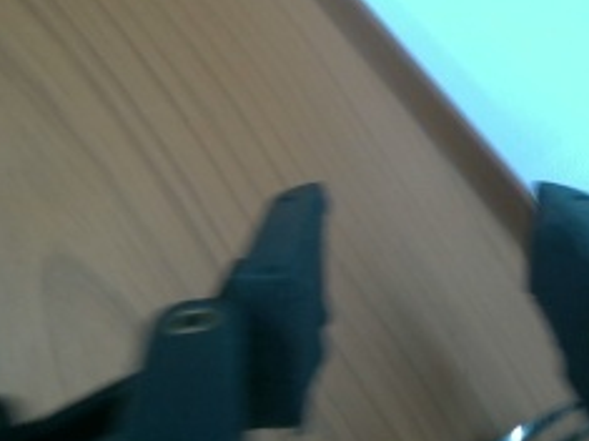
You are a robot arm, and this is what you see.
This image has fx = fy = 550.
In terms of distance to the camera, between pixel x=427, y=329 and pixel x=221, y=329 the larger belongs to pixel x=427, y=329.
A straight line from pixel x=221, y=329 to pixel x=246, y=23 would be 6 in long.
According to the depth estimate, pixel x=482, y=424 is 5 in from the camera.
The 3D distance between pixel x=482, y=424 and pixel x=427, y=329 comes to 1 in.
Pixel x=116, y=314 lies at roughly 6 in from the camera.
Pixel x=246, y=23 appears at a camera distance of 8 in.
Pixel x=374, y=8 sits 8 in from the camera.
